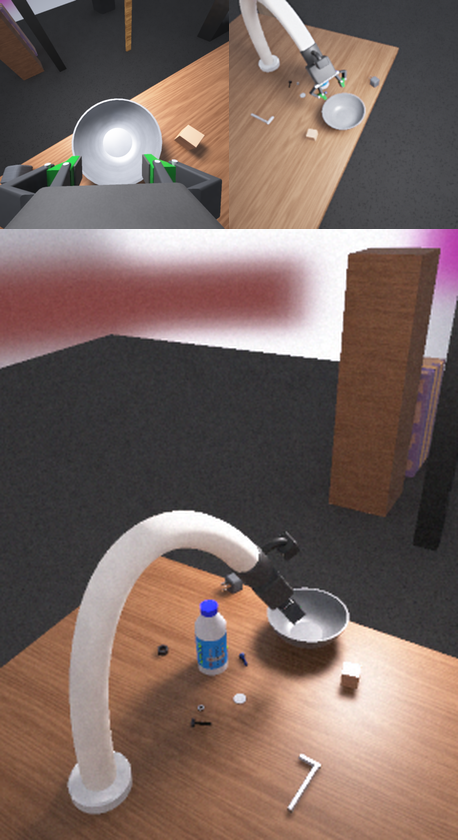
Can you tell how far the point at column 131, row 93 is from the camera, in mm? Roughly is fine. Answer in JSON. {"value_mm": 1181}
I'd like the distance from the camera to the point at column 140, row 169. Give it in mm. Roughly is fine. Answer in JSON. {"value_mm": 169}
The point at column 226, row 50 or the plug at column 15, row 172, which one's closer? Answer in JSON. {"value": "plug at column 15, row 172"}
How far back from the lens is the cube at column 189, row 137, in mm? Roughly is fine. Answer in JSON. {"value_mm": 186}
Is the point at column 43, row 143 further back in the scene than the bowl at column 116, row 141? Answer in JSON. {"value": true}
